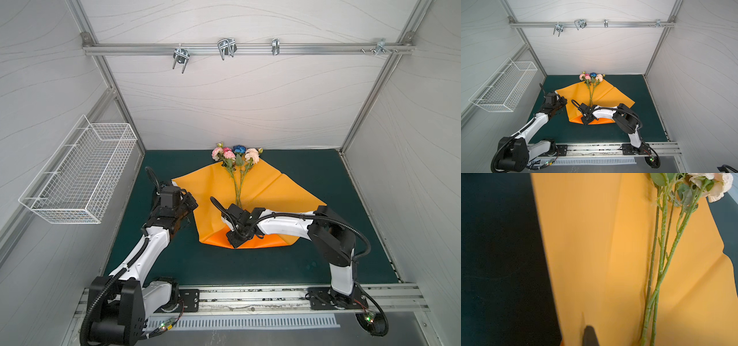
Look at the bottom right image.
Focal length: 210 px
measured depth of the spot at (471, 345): 0.17m.
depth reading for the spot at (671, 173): 0.31m.
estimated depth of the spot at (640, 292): 0.31m.
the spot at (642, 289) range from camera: 0.31m.
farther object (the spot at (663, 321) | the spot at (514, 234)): The spot at (663, 321).
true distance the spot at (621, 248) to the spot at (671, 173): 0.14m.
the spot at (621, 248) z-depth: 0.29m.
